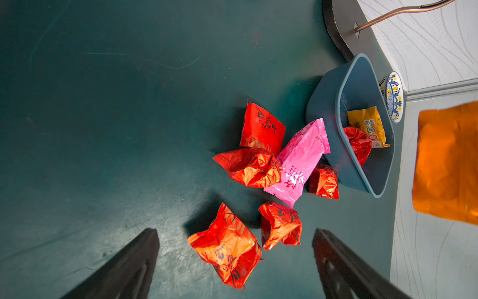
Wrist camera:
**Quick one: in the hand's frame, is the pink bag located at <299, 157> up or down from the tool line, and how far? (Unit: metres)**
Down: 0.029 m

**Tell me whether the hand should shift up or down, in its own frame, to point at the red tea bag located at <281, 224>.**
Down

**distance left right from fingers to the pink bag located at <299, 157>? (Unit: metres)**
Right: 0.086 m

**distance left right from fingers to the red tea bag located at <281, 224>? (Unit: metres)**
Right: 0.055 m

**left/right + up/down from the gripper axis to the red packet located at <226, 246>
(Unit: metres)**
Left: 0.012 m, then down: 0.086 m

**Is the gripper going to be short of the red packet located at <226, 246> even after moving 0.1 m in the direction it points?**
No

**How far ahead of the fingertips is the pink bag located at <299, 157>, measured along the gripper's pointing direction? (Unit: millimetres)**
~138 mm

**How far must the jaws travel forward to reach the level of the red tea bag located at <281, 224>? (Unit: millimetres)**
~83 mm

